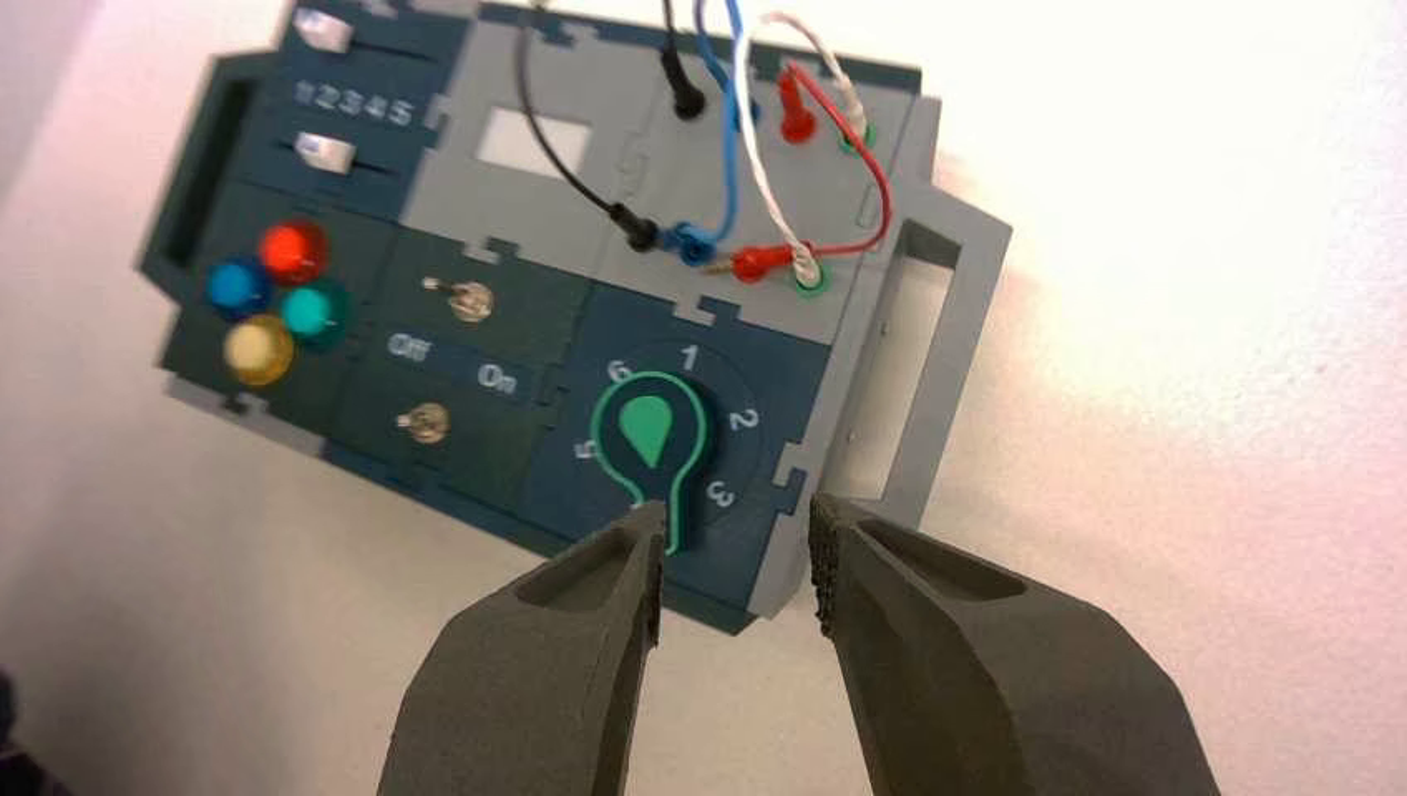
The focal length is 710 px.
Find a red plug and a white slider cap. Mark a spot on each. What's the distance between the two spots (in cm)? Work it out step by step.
Red plug: pixel (798, 123), depth: about 26.1 cm
White slider cap: pixel (324, 153), depth: about 31.1 cm
Offset in the image plane: about 20.3 cm
Depth offset = 31.1 - 26.1 = 5.0 cm
Distance = sqrt(offset in the image plane^2 + depth offset^2) = sqrt(20.3^2 + 5.0^2) = 20.9 cm
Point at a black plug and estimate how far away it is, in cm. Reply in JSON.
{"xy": [691, 103], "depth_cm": 27.4}
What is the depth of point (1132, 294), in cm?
30.9
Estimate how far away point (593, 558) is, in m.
0.104
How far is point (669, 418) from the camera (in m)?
0.244
